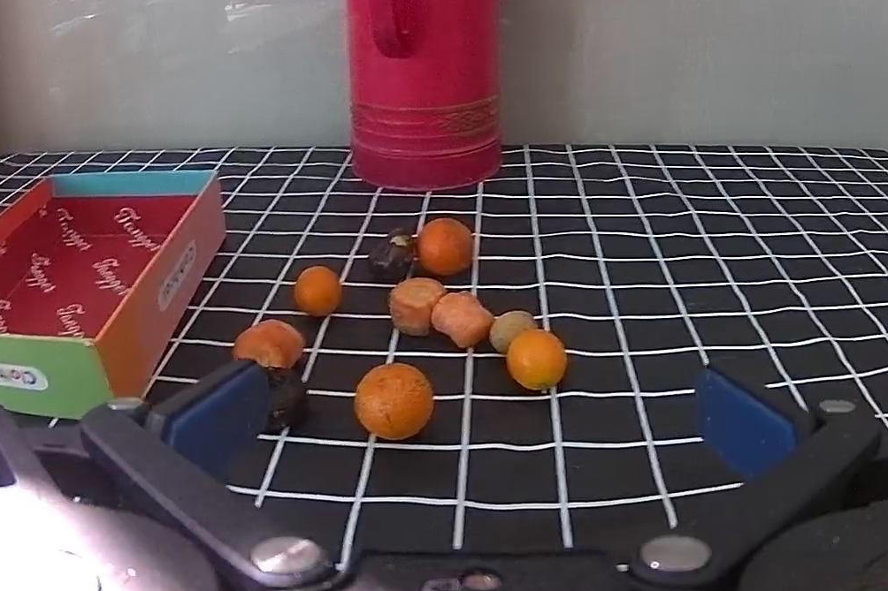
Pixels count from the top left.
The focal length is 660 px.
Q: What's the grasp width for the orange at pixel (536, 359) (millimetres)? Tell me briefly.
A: The width of the orange at pixel (536, 359) is 31 mm.
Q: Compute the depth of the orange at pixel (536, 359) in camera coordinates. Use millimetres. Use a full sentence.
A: The distance from the camera to the orange at pixel (536, 359) comes out to 337 mm.
